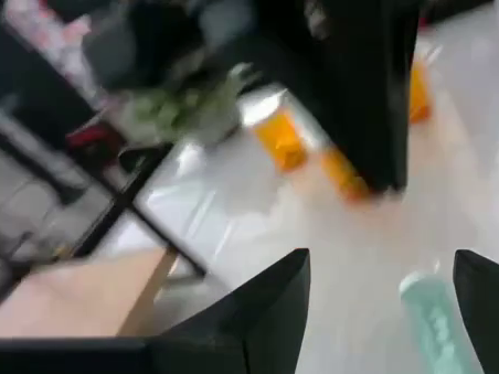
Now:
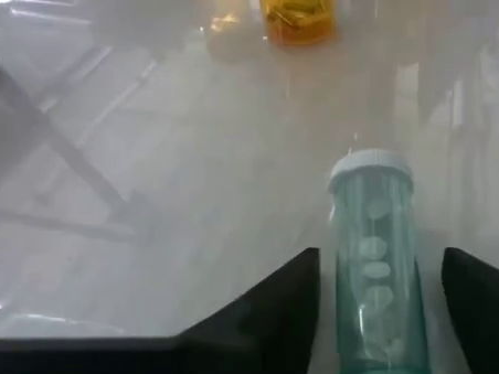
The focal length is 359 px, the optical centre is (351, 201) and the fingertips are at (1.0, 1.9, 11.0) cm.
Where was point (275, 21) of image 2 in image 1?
[344, 190]
